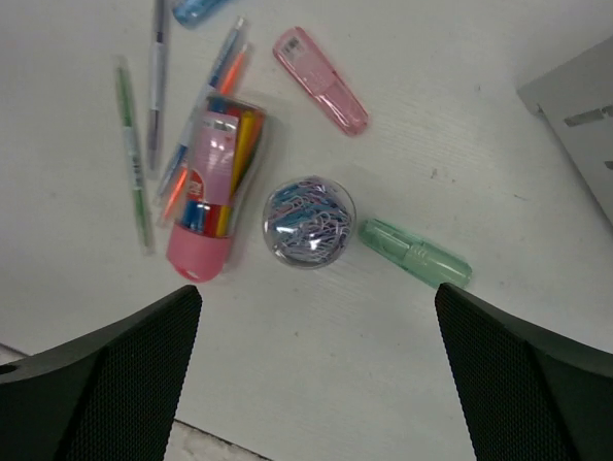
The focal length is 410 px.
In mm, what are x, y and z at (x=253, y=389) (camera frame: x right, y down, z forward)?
(-43, 131, 333)

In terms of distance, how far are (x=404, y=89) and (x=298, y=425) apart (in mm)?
275

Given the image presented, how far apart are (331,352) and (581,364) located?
0.260 meters

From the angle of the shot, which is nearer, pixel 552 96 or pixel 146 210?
pixel 552 96

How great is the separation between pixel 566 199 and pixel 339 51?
0.628ft

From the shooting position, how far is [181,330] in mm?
131

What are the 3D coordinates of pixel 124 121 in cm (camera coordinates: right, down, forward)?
(-14.1, -8.4, 31.7)

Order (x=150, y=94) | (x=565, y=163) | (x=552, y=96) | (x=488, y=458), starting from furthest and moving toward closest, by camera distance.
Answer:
(x=150, y=94) > (x=565, y=163) > (x=552, y=96) > (x=488, y=458)

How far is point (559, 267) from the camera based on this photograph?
28.2 centimetres

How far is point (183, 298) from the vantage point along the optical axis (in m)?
0.133

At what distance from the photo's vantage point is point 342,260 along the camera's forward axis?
30.7cm

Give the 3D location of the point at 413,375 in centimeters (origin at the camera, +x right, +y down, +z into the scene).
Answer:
(8.3, 11.3, 31.0)

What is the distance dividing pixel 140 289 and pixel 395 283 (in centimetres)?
20.6

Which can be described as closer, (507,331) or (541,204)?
(507,331)

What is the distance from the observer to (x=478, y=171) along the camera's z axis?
283mm

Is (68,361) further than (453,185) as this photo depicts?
No

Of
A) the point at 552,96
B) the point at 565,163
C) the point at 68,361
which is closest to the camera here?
the point at 68,361

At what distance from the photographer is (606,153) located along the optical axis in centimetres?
21.6

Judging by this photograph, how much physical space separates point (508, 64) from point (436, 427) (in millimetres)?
275

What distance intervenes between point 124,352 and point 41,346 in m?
0.336

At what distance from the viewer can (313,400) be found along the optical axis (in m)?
0.326

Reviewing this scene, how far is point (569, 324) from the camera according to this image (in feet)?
0.939

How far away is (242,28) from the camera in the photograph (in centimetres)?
29.7
